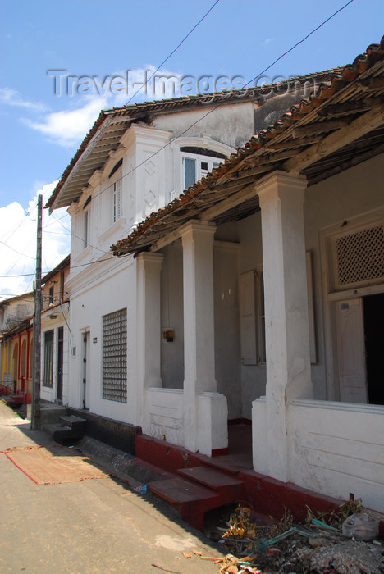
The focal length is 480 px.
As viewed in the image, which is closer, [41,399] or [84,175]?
[84,175]

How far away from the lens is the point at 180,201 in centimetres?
627

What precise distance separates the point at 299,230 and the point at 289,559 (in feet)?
10.8

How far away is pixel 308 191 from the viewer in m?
7.47

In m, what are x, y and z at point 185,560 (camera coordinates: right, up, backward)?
(-0.06, -2.58, -4.57)

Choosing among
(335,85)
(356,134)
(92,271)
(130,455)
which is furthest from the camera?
(92,271)

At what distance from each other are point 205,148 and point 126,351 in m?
4.83

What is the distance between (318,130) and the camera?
441cm

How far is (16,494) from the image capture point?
23.1ft

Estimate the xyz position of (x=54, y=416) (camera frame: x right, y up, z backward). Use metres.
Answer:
(-4.16, -3.93, -14.64)

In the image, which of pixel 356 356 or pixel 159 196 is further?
pixel 159 196

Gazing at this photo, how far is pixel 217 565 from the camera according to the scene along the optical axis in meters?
4.45

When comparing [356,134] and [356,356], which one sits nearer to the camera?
[356,134]

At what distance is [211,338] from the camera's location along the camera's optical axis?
7.27 metres

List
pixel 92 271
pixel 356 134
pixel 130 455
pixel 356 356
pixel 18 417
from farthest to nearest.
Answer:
pixel 18 417
pixel 92 271
pixel 130 455
pixel 356 356
pixel 356 134

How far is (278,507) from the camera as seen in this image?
493cm

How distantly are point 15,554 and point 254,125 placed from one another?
1032 centimetres

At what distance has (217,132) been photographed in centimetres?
1120

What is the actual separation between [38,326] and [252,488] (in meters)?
11.3

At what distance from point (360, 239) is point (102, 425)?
23.6 ft

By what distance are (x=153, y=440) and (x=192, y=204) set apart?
4.16 metres

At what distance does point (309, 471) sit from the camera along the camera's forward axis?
4.74 metres

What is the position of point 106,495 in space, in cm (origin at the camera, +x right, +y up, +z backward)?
(-124, -302, -700)
